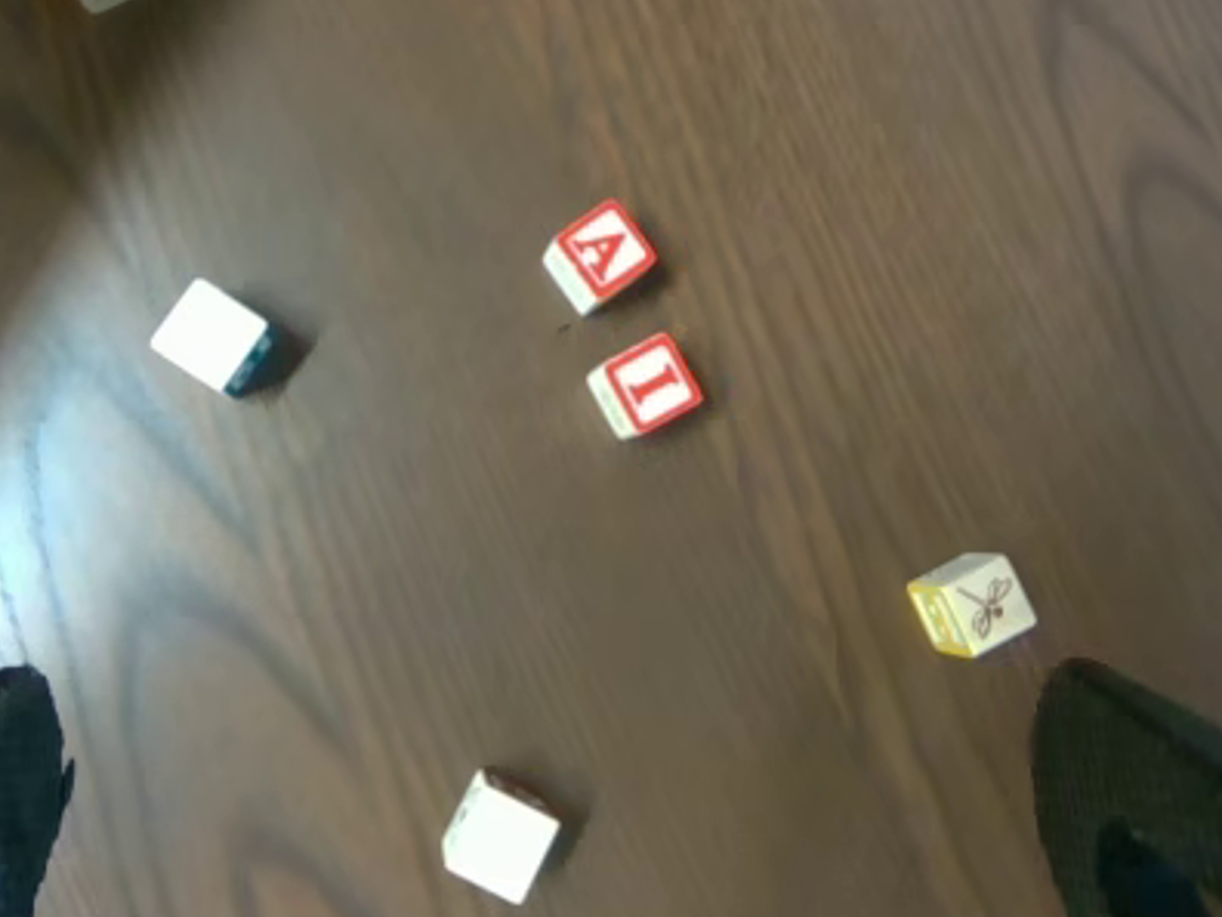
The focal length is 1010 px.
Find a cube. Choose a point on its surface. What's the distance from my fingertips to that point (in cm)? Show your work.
Where the fingertips would meet: at (528, 745), depth ≈ 9.5 cm
Cube: at (501, 832), depth ≈ 34.8 cm
Forward = object depth − fingertip depth = 34.8 − 9.5 = 25.3 cm
Right of the fingertips ≈ -1.0 cm
Down from the fingertips ≈ 12.3 cm
Total distance = √(forward² + right² + down²) = √(25.3² + (-1.0)² + 12.3²) = 28.1 cm
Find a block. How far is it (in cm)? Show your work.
Position in the image: (967, 597)
Edges: (925, 628), (1019, 581)
Apparent span = √((1019 − 925)² + (628 − 581)²) = 105 px
Actual span ≈ 4.0 cm
Depth = focal length × actual span / apparent span = 1010 × 4.0 / 105 = 38.5 cm
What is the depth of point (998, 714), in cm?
41.0
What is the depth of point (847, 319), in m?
0.426
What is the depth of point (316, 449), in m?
0.387
